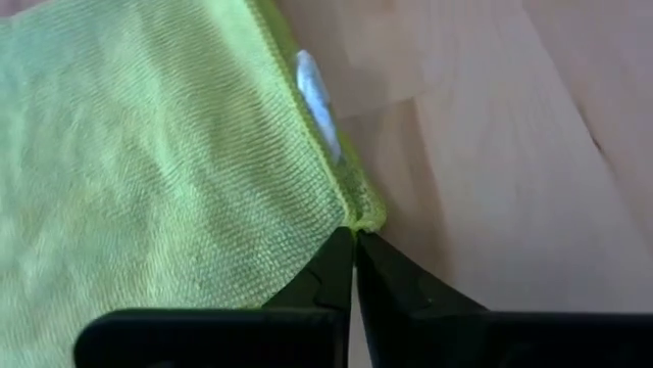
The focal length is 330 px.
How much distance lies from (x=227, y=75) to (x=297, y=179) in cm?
5.2

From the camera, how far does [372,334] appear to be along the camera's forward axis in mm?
83

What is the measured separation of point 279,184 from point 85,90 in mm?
95

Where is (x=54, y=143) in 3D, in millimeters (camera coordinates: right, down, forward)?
(-112, -18, 133)

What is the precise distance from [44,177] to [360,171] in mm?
125

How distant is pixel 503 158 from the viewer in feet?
0.358

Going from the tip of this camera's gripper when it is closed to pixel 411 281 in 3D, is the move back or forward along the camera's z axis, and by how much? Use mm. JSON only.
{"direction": "back", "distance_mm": 40}

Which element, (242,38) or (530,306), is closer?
(530,306)

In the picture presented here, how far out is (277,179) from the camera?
0.385 feet

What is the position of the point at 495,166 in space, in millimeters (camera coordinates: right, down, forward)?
(55, -7, 109)

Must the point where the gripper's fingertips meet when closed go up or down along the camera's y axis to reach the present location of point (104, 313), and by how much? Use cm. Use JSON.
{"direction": "down", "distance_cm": 2.6}

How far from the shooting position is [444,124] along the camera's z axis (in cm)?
11.4

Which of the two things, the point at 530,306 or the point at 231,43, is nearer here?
the point at 530,306

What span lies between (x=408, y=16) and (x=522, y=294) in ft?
0.339

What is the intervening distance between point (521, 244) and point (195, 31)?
14.6cm

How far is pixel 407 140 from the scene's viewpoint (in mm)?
114

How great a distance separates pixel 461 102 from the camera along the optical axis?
0.114 metres

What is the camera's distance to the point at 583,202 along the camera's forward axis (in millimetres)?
104

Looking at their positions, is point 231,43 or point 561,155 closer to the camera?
point 561,155

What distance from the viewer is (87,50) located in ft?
0.458

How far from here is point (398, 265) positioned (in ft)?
0.255

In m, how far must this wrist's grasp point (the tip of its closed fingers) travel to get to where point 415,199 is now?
0.024

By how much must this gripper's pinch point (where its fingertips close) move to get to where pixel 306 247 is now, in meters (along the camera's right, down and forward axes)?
(-0.018, 0.001, 0.001)

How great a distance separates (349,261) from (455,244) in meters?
0.044

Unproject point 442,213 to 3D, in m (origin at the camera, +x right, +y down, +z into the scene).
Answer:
(0.037, 0.009, 0.108)
